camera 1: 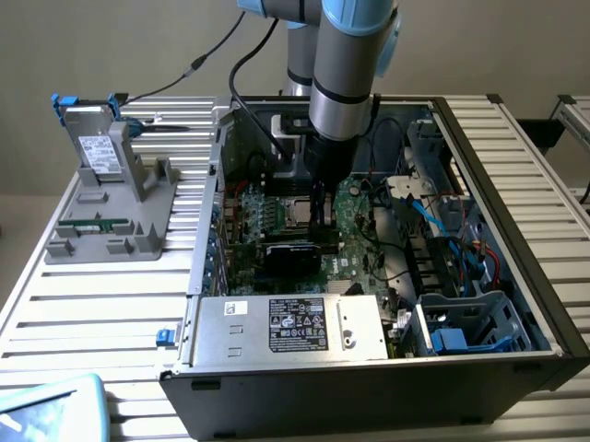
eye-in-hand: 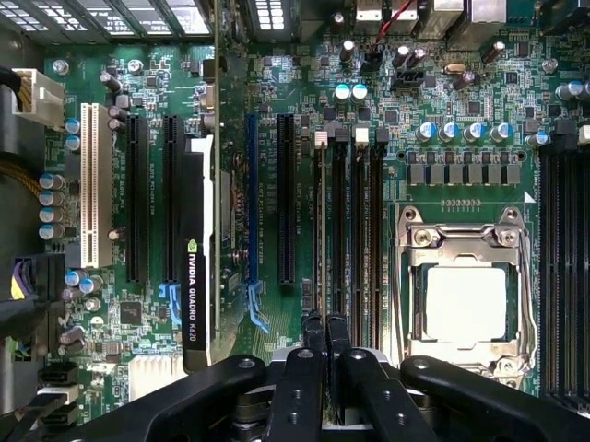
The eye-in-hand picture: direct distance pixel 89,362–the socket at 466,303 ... 21 centimetres.
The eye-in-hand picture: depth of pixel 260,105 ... 20 centimetres.
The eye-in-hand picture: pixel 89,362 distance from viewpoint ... 20 centimetres.
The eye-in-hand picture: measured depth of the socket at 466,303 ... 19 centimetres.
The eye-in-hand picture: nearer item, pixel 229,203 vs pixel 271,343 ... Pixel 229,203.
